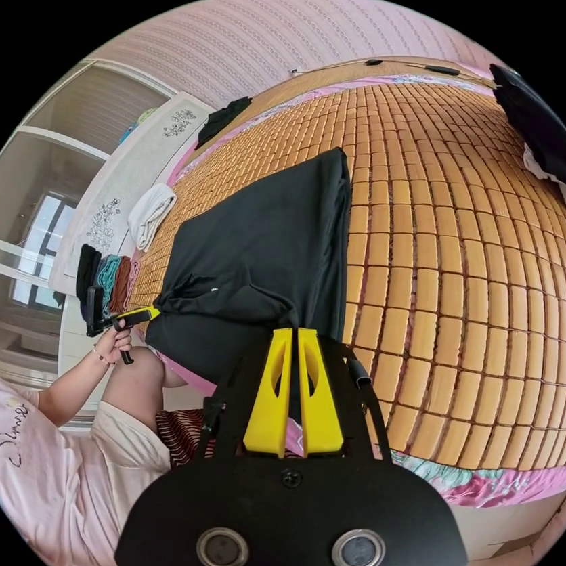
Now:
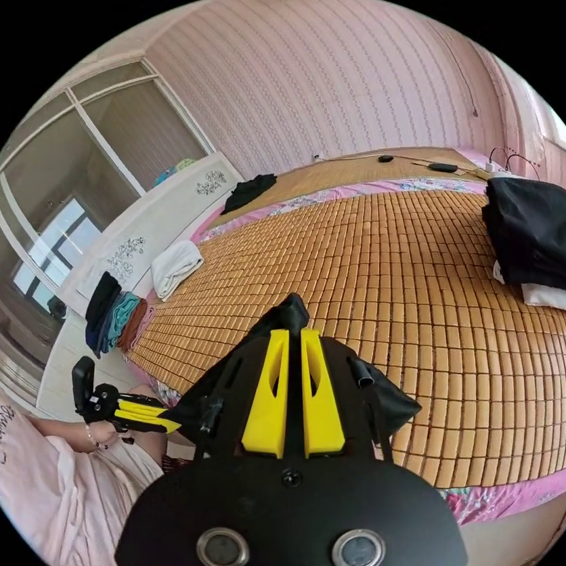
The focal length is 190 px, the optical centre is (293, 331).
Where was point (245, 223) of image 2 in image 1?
[217, 148]
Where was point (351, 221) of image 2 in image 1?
[332, 111]
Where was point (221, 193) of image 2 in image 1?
[193, 130]
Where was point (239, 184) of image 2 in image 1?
[210, 115]
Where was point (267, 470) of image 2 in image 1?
on the gripper
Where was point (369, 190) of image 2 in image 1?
[354, 85]
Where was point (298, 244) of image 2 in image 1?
[269, 146]
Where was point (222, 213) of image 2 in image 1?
[196, 148]
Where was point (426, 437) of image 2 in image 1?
[453, 386]
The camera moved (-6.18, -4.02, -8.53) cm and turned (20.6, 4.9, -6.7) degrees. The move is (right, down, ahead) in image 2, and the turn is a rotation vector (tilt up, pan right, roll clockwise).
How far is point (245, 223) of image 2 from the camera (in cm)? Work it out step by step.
Same point in image 1: (217, 148)
Lens distortion: too large to triangulate
Estimated depth ~ 85.1 cm
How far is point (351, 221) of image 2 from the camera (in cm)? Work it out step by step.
Same point in image 1: (332, 111)
Lens distortion: too large to triangulate
Estimated depth ~ 49.5 cm
